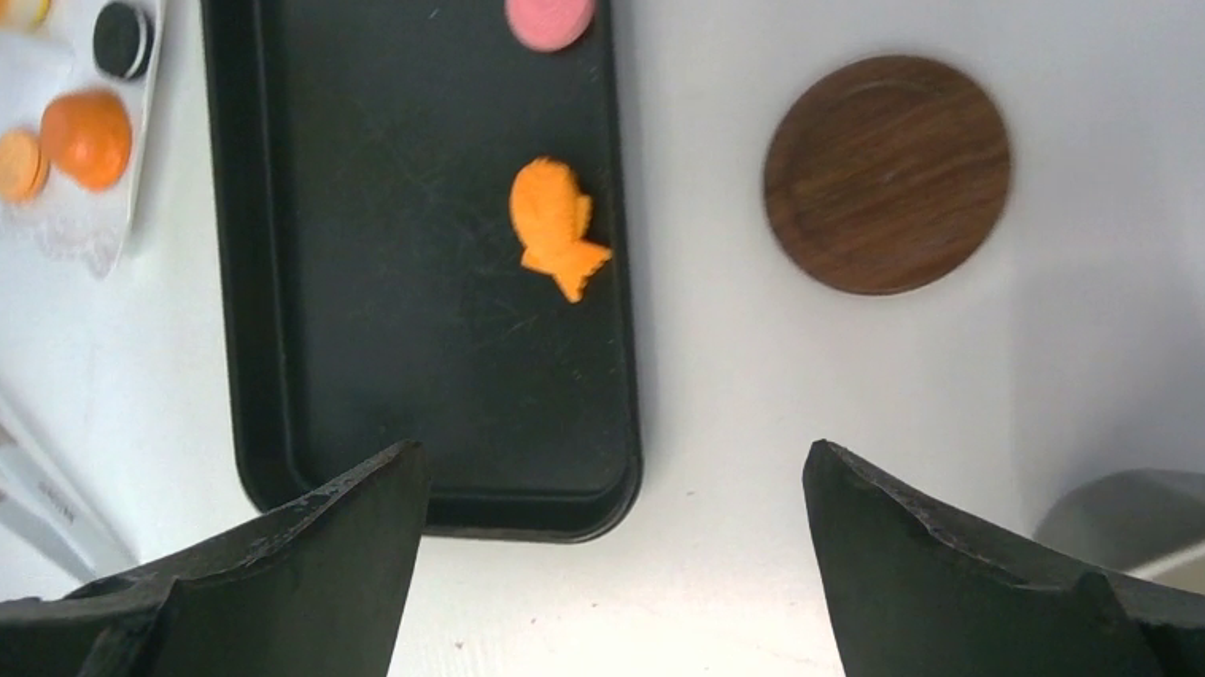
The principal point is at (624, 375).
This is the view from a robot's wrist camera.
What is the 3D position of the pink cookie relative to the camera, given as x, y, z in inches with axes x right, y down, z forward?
[-1.3, -6.0, 12.0]
